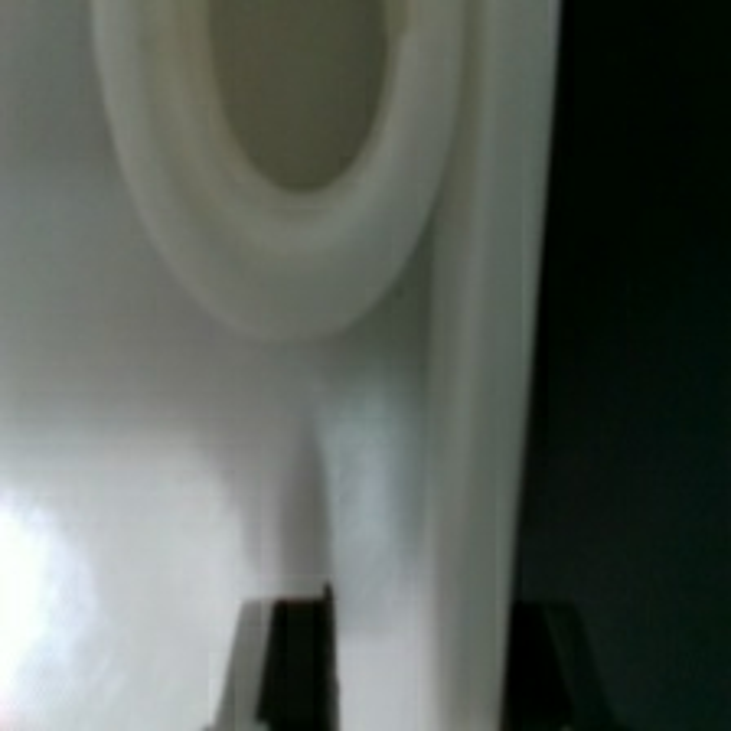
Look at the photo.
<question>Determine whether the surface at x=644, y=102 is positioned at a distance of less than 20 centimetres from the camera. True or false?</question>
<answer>true</answer>
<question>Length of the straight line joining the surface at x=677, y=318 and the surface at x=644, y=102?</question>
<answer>2.7 centimetres</answer>
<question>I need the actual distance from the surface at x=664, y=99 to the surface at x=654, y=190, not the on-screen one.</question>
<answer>1.0 centimetres</answer>
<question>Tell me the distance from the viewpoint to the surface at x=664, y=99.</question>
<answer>10.0 centimetres</answer>
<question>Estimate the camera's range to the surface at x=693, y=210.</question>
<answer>10.3 centimetres</answer>
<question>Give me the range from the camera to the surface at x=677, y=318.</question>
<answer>10.8 centimetres</answer>
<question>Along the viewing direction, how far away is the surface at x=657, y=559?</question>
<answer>11.8 centimetres</answer>
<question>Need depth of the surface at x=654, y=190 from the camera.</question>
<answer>10.3 centimetres</answer>
